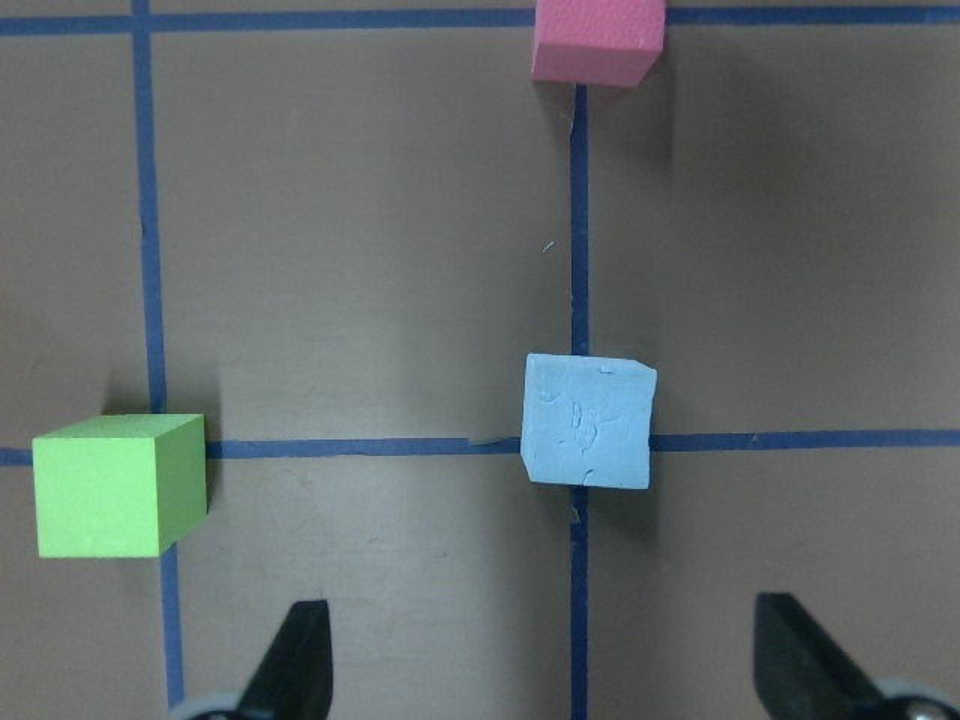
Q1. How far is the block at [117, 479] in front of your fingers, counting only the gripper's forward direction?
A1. Looks like 17.9 centimetres.

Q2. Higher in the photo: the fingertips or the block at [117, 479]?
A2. The block at [117, 479] is higher in the photo.

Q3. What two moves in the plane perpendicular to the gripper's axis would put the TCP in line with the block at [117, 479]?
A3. It's 19.4 centimetres to the left and 2.0 centimetres down in the gripper's frame.

